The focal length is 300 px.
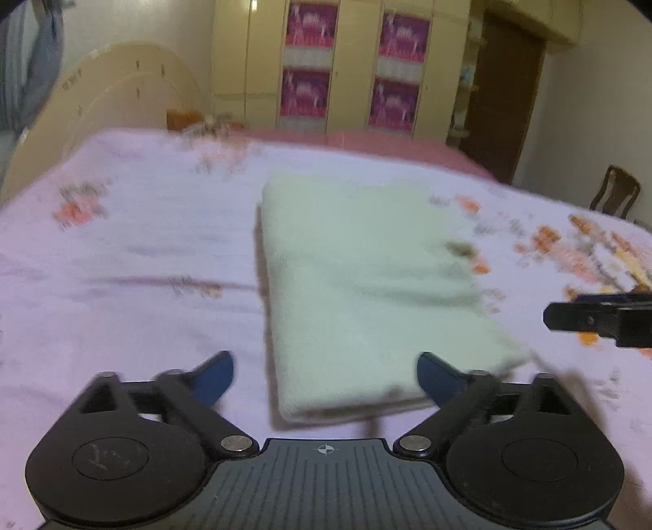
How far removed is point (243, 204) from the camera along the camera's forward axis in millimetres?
360

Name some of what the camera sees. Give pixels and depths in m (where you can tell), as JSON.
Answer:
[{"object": "lilac flowered bedsheet", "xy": [122, 253], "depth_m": 0.263}, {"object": "wooden chair", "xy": [615, 192]}, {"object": "pale cream-green cloth", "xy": [359, 277]}, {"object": "wardrobe", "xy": [351, 65], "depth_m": 2.037}]

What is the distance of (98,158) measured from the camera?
1.283 ft

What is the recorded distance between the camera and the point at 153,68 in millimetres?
1125

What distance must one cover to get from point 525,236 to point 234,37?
2.612 m

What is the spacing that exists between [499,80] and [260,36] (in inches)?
96.33

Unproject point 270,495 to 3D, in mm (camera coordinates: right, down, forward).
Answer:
(-11, 40, 47)

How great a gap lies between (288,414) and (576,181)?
3.344 meters

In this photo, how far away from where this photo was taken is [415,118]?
91.94 inches

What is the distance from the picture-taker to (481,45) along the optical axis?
2.051m

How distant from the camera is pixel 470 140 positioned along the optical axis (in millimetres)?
2816

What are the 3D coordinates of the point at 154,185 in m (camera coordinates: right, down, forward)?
(-0.244, -0.137, 0.368)

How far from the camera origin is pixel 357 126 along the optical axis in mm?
2390

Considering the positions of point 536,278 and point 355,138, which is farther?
point 355,138

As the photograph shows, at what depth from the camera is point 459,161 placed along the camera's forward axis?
173.5 cm

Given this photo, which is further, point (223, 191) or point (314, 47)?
point (314, 47)

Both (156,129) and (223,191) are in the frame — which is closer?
(223,191)

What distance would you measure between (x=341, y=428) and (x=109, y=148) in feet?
1.927
